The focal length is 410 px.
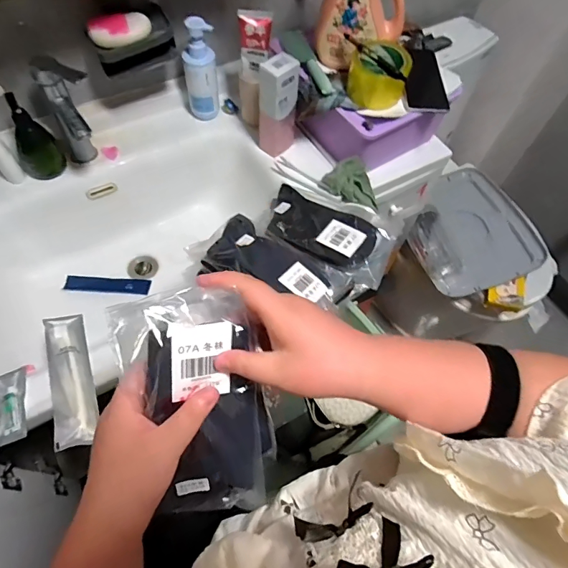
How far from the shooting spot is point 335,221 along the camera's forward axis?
1.913 ft

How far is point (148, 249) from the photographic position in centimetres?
84.4

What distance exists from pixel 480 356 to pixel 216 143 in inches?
26.56

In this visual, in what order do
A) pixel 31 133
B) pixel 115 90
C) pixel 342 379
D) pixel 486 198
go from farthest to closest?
pixel 486 198 → pixel 115 90 → pixel 31 133 → pixel 342 379

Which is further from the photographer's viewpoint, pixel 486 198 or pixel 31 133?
pixel 486 198

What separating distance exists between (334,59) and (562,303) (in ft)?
4.547

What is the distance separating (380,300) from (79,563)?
4.376ft

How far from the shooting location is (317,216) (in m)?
0.598

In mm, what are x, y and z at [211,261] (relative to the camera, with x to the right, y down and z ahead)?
(-97, -30, 546)

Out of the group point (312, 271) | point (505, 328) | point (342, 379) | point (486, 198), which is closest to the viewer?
point (342, 379)

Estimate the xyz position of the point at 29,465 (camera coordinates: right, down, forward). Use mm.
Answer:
(-483, 343, 773)

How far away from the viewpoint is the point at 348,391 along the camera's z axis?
0.284m

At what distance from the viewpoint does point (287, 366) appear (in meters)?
0.287

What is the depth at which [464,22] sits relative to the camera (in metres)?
1.075

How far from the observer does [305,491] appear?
1.085ft

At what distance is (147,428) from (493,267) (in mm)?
969

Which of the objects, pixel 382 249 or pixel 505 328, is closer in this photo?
pixel 382 249

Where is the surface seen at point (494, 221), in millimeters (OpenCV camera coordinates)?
(562, -167, 1088)

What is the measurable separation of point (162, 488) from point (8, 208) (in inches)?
26.49

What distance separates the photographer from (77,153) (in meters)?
0.761

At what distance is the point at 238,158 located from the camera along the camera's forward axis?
0.825 metres

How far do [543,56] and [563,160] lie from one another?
41.9 cm

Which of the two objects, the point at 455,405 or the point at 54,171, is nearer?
the point at 455,405
